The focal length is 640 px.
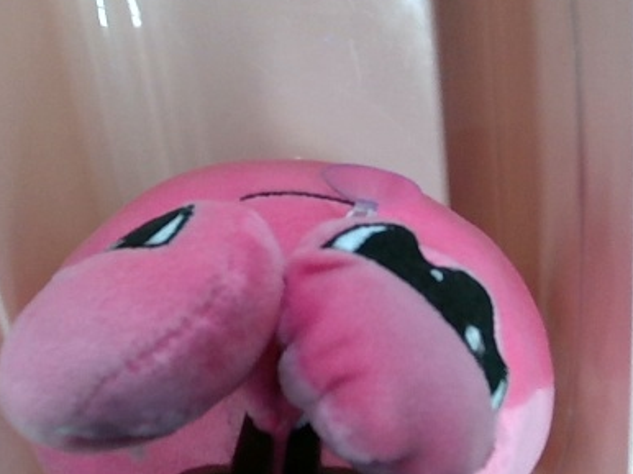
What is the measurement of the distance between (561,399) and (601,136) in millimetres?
119

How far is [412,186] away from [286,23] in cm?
14.4

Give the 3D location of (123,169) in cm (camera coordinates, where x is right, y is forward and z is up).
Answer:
(-9.6, 31.7, 3.4)

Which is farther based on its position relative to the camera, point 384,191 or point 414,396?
point 384,191

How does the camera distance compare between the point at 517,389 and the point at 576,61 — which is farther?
the point at 576,61

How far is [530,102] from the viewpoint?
10.95 inches

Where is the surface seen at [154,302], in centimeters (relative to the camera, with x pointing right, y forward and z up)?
(-3.3, 13.2, -1.3)

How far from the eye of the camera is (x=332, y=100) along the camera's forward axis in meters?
0.305

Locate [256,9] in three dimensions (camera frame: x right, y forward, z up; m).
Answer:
(-0.028, 0.293, 0.107)

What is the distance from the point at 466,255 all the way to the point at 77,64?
0.700 feet

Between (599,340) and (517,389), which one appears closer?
(517,389)

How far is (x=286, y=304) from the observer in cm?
14.8

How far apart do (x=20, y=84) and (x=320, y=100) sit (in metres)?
0.131

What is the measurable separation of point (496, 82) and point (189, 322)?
0.716ft

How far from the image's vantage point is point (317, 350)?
0.457 feet

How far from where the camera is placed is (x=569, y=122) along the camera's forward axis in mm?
227

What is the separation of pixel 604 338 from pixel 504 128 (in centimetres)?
12.3

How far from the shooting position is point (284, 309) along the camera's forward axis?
0.147 metres

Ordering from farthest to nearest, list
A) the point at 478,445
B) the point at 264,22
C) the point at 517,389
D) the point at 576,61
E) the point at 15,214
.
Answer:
1. the point at 264,22
2. the point at 15,214
3. the point at 576,61
4. the point at 517,389
5. the point at 478,445

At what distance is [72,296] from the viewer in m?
0.132

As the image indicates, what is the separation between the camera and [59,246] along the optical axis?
0.916ft

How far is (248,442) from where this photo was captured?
0.140 meters

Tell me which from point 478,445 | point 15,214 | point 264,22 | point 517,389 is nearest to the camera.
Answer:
point 478,445
